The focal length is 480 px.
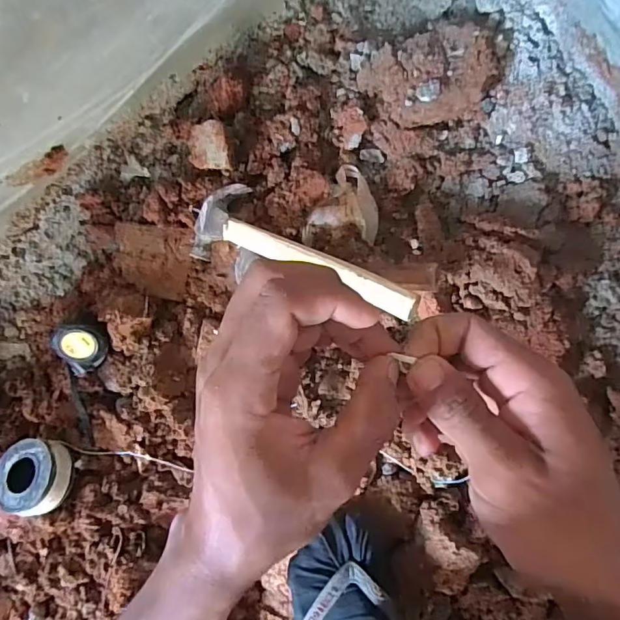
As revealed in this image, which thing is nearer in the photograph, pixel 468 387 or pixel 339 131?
pixel 468 387

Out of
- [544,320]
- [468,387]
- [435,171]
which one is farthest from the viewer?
[435,171]

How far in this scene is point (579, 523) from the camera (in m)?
0.193

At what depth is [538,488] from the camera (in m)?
0.197

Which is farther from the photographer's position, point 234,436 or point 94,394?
point 94,394

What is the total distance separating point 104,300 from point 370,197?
0.342 m

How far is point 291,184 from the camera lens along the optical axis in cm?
56.0

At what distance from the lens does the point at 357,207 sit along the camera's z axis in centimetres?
56.9

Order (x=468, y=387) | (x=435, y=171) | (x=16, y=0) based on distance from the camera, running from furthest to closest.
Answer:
(x=435, y=171)
(x=16, y=0)
(x=468, y=387)

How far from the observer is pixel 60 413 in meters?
0.621

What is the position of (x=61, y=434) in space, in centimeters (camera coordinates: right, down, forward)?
(-31.9, 15.9, 61.9)

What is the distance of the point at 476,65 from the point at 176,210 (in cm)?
37.7

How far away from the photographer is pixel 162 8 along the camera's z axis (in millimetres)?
460

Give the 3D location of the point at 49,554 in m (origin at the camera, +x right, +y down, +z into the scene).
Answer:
(-0.319, 0.300, 0.592)

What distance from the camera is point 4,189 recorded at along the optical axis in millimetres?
523

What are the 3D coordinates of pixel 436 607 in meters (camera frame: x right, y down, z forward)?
(0.140, 0.330, 0.534)

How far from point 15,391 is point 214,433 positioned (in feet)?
1.879

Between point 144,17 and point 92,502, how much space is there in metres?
0.538

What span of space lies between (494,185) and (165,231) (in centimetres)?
38.9

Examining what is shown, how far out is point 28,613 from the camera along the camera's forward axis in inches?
23.97

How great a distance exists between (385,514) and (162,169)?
488mm

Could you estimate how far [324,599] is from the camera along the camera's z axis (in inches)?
19.74

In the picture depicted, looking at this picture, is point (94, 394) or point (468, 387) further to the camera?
point (94, 394)
